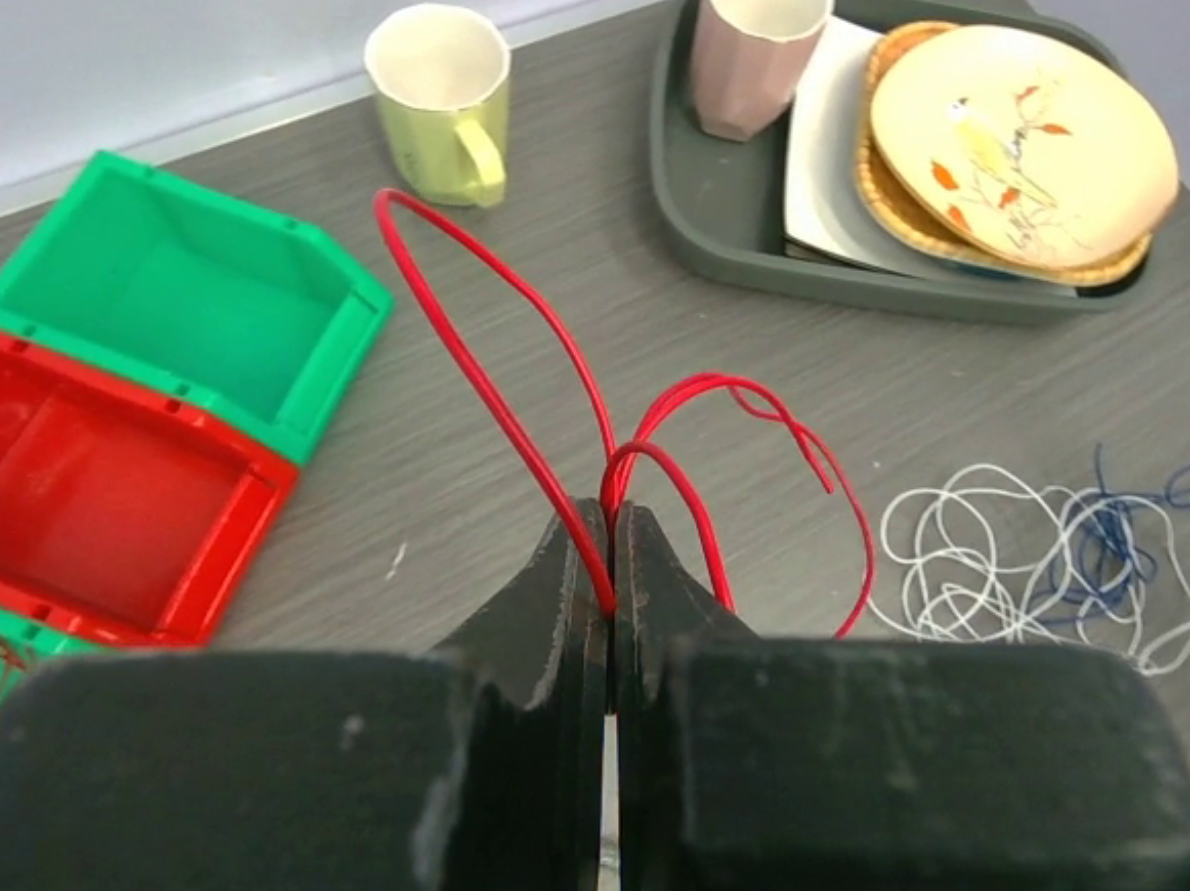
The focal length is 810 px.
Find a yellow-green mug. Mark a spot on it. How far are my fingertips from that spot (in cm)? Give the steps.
Where the fingertips would meet: pixel (608, 517), depth ≈ 14.9 cm
Yellow-green mug: pixel (435, 56), depth ≈ 49.7 cm
Ahead = object depth - fingertip depth = 49.7 - 14.9 = 34.8 cm
Right of the fingertips ≈ -11.6 cm
Down from the fingertips ≈ -24.3 cm
Total distance = sqrt(ahead^2 + right^2 + down^2) = sqrt(34.8^2 + (-11.6)^2 + (-24.3)^2) = 44.0 cm
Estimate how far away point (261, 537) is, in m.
0.44
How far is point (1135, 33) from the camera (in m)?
0.67
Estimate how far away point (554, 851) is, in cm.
6.5
